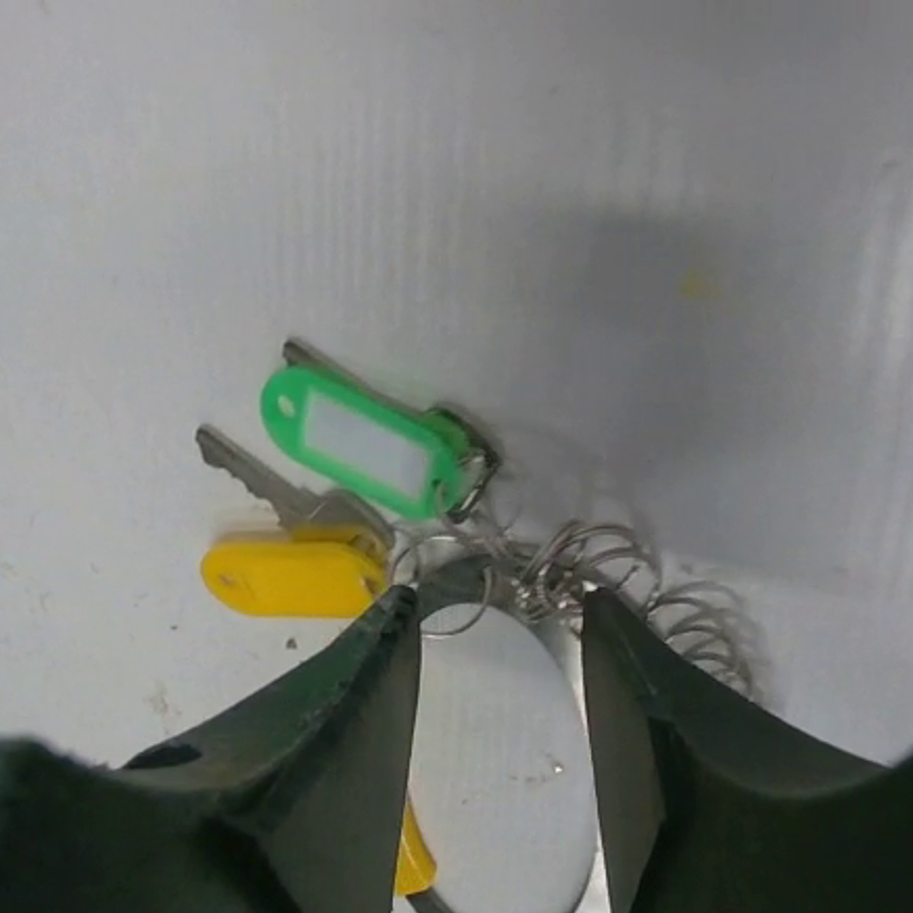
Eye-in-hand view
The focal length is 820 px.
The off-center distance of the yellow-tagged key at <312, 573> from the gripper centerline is 4.4 cm to the left.
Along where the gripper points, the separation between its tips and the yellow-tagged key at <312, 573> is 2.7 cm.
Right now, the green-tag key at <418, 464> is 3.9 cm from the gripper tips.
